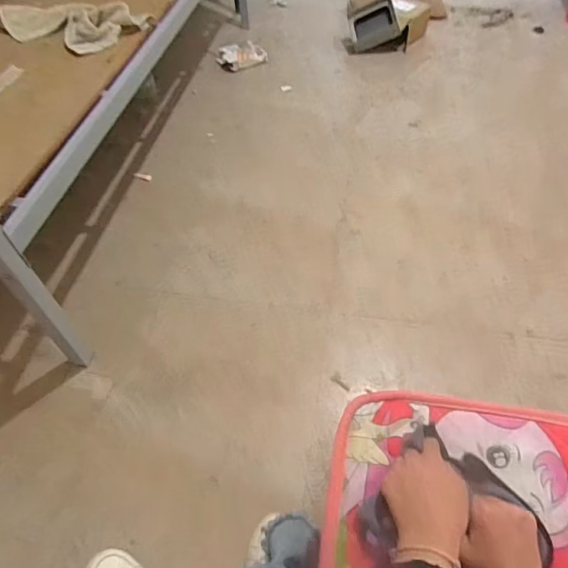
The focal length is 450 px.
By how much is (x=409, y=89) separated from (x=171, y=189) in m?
1.159

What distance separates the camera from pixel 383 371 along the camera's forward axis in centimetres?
106.9

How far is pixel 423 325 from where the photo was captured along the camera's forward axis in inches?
45.57

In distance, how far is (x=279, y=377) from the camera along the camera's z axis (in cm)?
108.7

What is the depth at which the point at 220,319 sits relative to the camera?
3.947 ft

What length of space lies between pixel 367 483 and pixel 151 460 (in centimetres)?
59.7

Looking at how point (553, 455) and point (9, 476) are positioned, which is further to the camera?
point (9, 476)

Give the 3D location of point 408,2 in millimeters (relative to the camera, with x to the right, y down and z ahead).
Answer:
(609, -1380, 2189)

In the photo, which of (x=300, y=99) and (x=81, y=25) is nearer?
(x=81, y=25)

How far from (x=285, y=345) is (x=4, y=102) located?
95.8cm

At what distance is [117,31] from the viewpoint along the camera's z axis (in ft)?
4.581

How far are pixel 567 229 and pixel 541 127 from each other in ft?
2.118

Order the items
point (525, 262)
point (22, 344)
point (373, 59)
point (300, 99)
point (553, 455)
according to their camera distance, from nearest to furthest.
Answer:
1. point (553, 455)
2. point (22, 344)
3. point (525, 262)
4. point (300, 99)
5. point (373, 59)

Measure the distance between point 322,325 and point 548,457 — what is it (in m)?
0.669

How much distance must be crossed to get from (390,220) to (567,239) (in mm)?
548

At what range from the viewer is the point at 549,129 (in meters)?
1.824

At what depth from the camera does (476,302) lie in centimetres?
121.6

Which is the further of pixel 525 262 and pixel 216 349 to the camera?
pixel 525 262

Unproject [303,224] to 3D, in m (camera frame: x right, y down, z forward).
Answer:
(0.061, -0.186, 1.404)

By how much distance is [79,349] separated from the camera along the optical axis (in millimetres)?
1093

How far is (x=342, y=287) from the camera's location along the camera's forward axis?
124.2 centimetres

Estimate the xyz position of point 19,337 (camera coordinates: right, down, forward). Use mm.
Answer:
(-692, 141, 1169)

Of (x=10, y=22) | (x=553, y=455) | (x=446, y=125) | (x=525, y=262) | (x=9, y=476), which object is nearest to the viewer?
(x=553, y=455)
